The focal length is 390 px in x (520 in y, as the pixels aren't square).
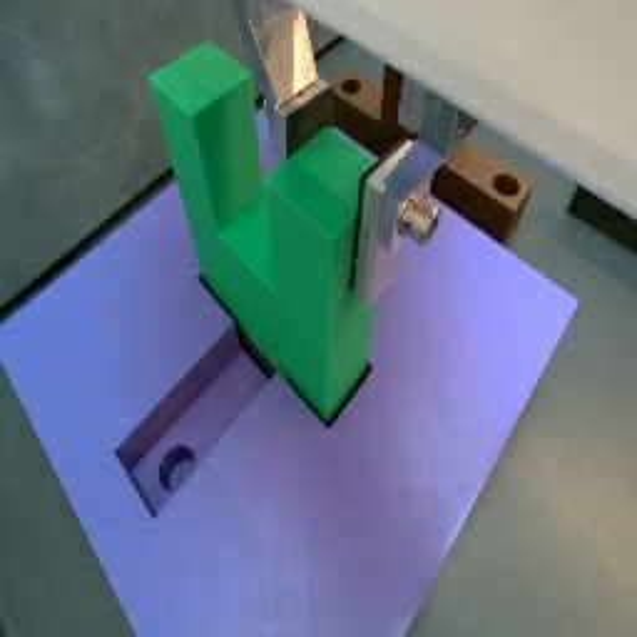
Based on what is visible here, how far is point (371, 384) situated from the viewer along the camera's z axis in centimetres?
19.2

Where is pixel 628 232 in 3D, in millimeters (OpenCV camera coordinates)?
(235, -49, 285)

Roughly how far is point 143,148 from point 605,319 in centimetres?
37.1

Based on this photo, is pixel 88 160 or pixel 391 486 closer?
pixel 391 486

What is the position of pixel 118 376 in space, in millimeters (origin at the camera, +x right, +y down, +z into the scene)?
(-100, 22, 200)

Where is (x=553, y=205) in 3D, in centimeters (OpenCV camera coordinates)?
(19.7, -7.1, 31.4)

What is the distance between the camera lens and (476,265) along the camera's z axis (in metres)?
0.222

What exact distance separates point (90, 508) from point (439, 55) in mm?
186

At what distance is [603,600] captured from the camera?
194mm

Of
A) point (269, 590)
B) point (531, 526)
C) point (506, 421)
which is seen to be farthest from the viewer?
point (531, 526)

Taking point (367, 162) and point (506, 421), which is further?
point (506, 421)

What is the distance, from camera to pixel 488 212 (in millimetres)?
288

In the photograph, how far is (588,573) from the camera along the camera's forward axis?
199mm

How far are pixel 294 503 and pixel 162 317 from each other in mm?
107

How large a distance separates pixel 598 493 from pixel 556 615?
59 mm

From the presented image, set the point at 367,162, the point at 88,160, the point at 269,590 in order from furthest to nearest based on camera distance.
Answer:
the point at 88,160 → the point at 269,590 → the point at 367,162

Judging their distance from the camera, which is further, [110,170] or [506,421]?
[110,170]

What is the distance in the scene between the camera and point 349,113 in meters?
0.344

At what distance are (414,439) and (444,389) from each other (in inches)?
1.00

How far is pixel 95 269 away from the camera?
23.3 cm

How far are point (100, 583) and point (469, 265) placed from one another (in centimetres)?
24.2

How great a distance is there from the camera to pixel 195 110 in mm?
149

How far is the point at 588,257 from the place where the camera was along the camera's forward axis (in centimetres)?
28.9
